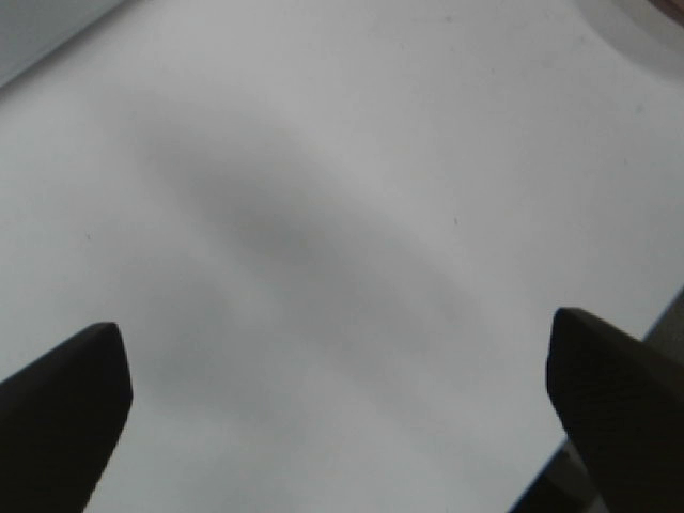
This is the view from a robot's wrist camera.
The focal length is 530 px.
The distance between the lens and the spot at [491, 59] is 0.306 metres.
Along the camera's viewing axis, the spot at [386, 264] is 0.271 metres out.
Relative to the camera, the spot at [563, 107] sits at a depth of 0.305 metres.
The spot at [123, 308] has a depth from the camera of 0.249 metres.
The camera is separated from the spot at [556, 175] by 0.295 metres.
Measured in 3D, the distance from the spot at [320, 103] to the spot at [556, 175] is 0.137 metres.
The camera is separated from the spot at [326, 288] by 0.264 metres.
